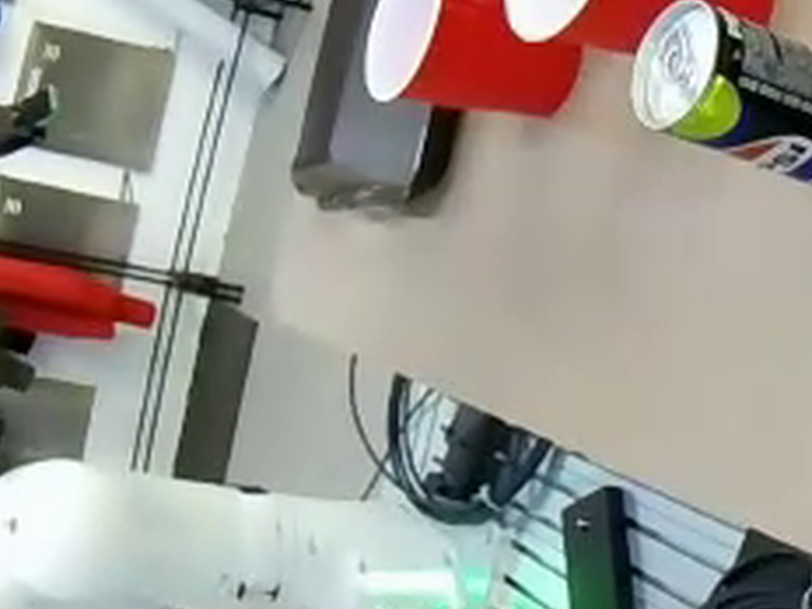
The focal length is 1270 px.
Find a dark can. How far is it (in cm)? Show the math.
Pixel: (726, 82)
Edges: (756, 166), (799, 44)
Size in the image = √((799 - 756)² + (166 - 44)²) = 129 px
Real size ≈ 5.0 cm
Distance = focal length × real size / size in the image = 1270 × 5.0 / 129 = 49.2 cm
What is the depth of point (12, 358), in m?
4.044
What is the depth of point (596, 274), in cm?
70.7
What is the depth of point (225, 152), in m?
4.551
